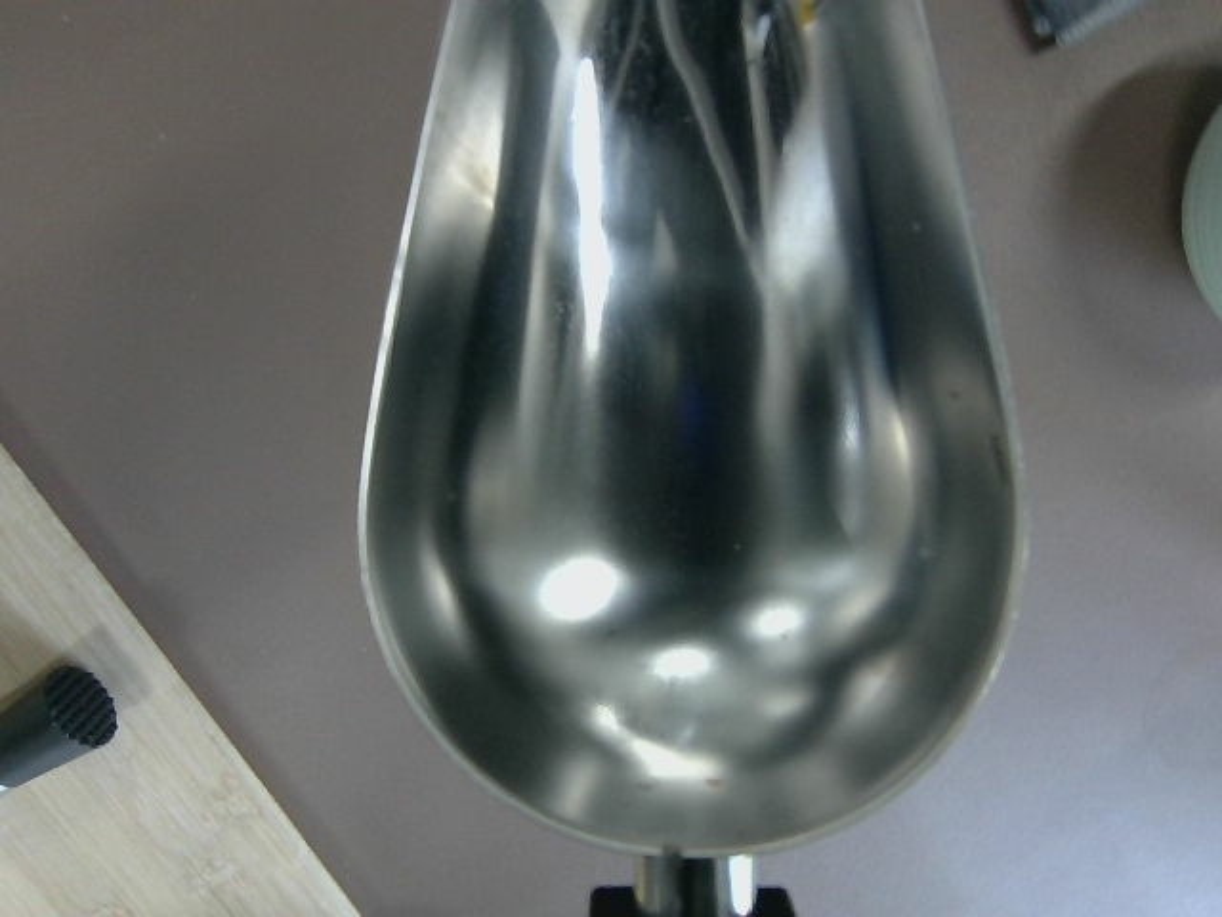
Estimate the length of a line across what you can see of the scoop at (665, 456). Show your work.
Actual size ≈ 9.9 cm
Endpoints: (365, 456), (1014, 456)
Size in the image = 1014 - 365 = 649 px
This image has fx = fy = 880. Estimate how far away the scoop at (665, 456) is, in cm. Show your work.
Depth = focal length * actual size / size in the image = 880 * 9.9 / 649 = 13.4 cm
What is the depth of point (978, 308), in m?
0.14
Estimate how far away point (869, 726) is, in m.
0.12
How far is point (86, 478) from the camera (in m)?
0.33
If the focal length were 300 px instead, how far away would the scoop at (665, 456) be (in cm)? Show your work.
Depth = focal length * actual size / size in the image = 300 * 9.9 / 649 = 4.6 cm
